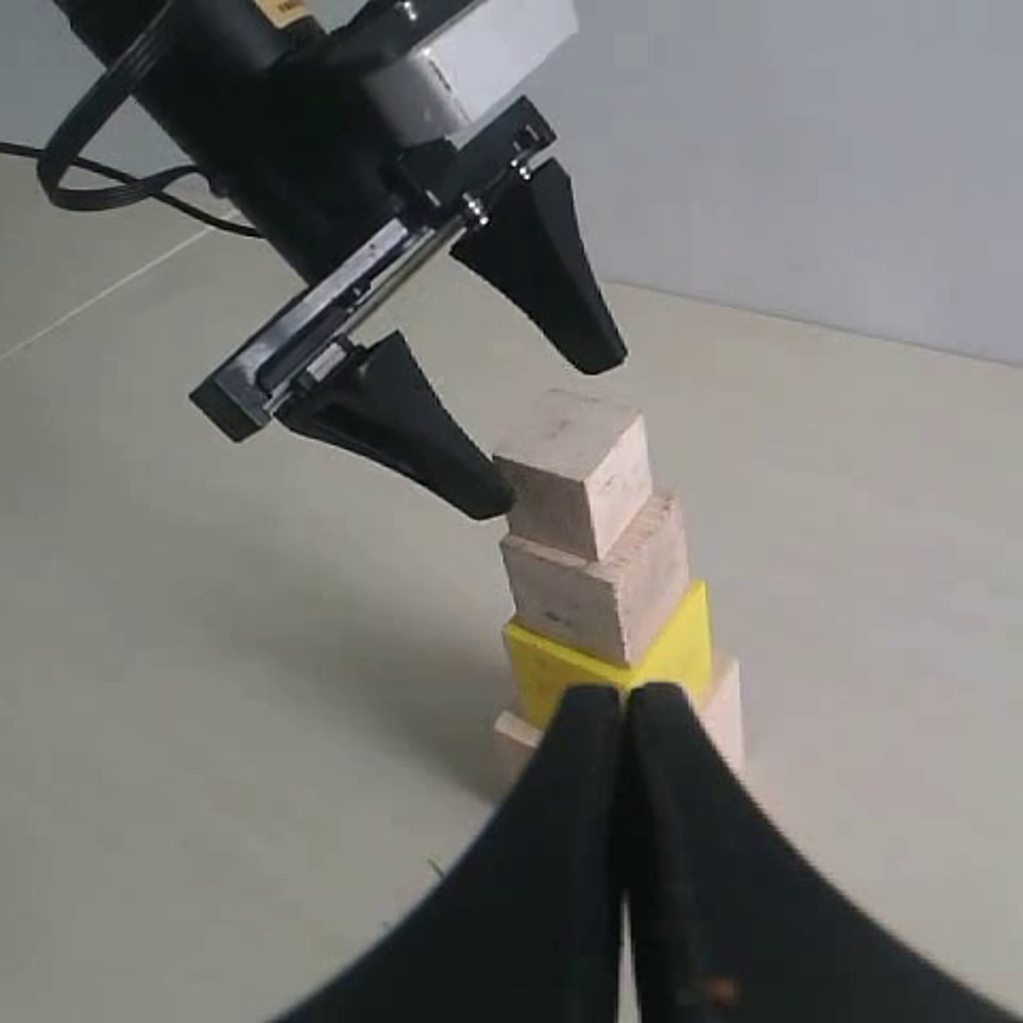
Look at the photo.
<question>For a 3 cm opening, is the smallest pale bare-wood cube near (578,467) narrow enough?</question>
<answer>No.</answer>
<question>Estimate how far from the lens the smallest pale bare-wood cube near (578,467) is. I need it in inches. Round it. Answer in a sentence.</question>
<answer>In camera coordinates, the smallest pale bare-wood cube near (578,467) has a depth of 14 in.</answer>
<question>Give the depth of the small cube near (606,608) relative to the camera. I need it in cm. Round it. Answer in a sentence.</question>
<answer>The distance between the lens and the small cube near (606,608) is 37 cm.</answer>
